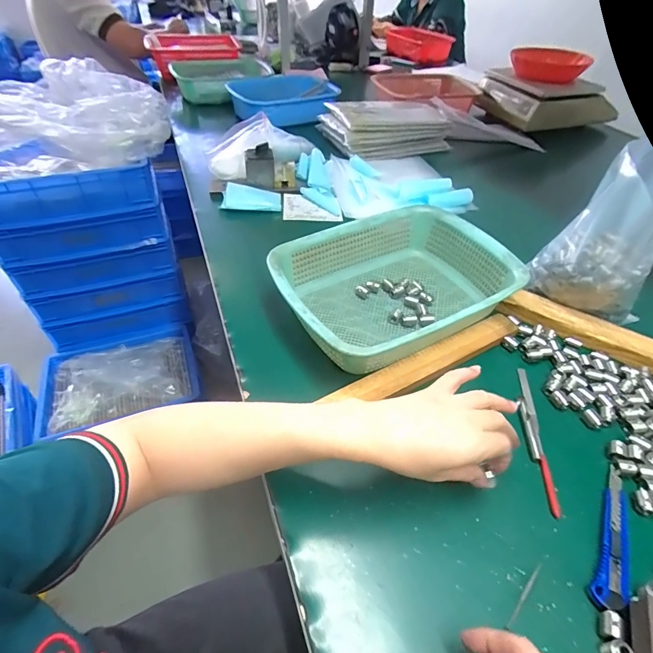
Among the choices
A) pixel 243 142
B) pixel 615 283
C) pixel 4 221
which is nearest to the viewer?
pixel 615 283

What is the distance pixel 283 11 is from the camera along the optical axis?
1296mm

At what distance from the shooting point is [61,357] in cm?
113.8

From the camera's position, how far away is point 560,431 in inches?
17.08

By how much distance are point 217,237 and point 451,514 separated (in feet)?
2.091

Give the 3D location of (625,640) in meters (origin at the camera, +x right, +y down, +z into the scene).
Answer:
(0.219, 0.230, 0.292)

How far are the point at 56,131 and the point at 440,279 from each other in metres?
0.831

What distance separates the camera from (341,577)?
0.323 m

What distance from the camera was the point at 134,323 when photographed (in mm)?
1200

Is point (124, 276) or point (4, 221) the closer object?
point (4, 221)

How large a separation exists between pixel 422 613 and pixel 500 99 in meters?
1.242

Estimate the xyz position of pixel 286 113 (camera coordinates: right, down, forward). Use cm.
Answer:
(-10.7, -57.4, 105.2)

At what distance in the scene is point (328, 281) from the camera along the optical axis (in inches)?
23.06

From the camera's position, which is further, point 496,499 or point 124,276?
point 124,276

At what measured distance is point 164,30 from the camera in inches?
59.57

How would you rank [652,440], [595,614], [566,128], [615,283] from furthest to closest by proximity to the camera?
[566,128], [615,283], [652,440], [595,614]

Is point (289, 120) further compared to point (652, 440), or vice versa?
point (289, 120)

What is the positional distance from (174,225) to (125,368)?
772 millimetres

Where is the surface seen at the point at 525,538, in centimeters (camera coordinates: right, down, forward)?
(17.6, 18.8, 35.2)

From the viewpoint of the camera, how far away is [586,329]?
1.688 feet

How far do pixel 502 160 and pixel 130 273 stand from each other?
3.470 ft

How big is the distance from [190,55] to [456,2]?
46.99 inches

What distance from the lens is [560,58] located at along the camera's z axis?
107.3 centimetres
